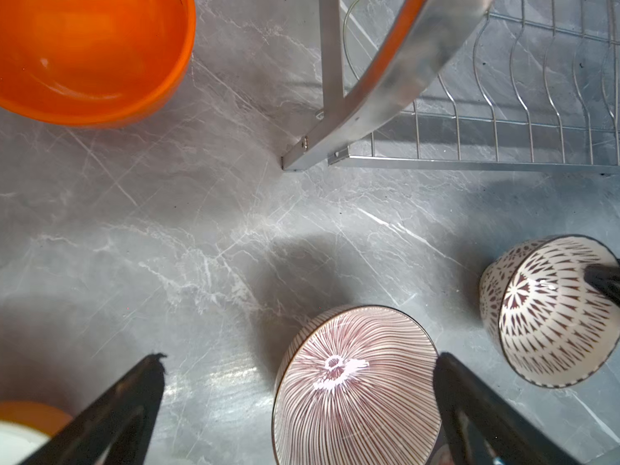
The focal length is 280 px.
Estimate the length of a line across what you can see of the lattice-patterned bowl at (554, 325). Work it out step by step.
Actual size ≈ 11.3 cm
Opposite edges: (541, 239), (564, 386)
Apparent size = sqrt((564 - 541)^2 + (386 - 239)^2) = 149 px
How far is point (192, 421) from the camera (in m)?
0.190
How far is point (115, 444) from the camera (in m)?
0.071
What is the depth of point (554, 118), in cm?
30.0
